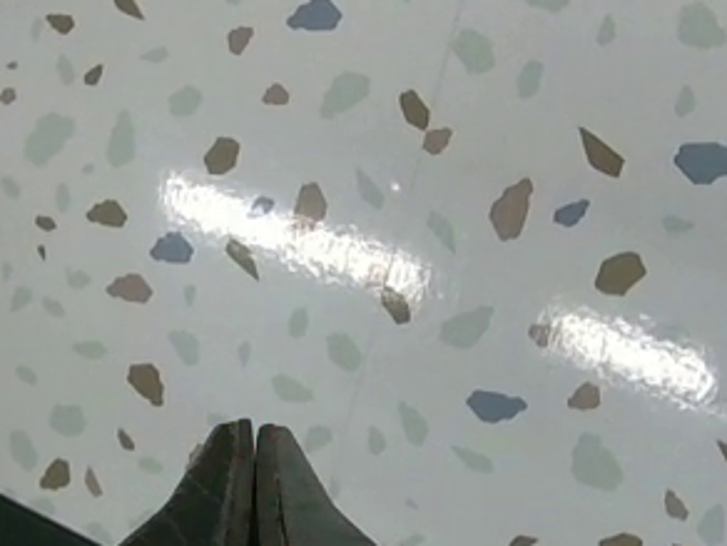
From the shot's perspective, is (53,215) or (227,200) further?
(53,215)

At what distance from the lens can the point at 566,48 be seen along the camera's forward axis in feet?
1.023

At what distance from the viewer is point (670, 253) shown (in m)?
0.310

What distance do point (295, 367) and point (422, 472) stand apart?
60mm

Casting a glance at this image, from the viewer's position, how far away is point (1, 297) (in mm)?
408

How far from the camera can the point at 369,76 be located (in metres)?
0.335

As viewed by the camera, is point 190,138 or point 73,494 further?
point 73,494

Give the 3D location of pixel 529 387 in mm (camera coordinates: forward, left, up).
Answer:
(332, -54, -38)

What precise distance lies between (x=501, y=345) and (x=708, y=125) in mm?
92

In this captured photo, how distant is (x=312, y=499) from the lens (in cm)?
10.8

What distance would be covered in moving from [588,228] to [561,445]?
7.2 cm

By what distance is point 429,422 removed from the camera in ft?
1.135

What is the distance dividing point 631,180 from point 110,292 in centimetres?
20.1

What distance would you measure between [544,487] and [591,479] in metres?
0.016

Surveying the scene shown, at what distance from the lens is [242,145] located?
35.6 cm

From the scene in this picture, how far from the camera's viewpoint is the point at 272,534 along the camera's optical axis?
9.7cm

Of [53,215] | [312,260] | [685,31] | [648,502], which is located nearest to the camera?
[685,31]

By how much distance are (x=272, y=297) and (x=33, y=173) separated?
4.60 inches

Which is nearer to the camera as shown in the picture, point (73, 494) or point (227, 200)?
point (227, 200)

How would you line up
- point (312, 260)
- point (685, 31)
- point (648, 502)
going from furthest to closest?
point (312, 260) > point (648, 502) > point (685, 31)

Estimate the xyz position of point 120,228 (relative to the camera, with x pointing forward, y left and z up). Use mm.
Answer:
(380, 96, 18)

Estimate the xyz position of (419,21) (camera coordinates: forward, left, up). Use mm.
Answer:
(326, -17, 81)

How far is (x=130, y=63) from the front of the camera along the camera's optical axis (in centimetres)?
36.8
